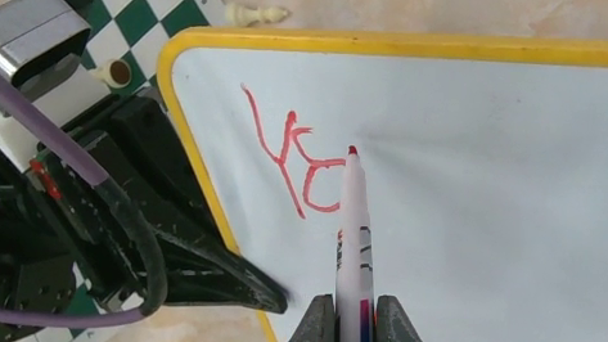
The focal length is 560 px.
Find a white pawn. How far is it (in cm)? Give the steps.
Location: (273, 13)
Edges: (225, 13), (284, 19)
Size in pixels = √((284 - 225)² + (19 - 13)²) = 59 px
True size ≈ 4.9 cm
Distance = focal length × true size / size in pixels = 560 × 4.9 / 59 = 46.5 cm
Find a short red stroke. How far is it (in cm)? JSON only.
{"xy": [291, 133], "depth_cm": 21.2}
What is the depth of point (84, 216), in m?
0.261
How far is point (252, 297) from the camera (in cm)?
28.4
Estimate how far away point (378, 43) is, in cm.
17.6
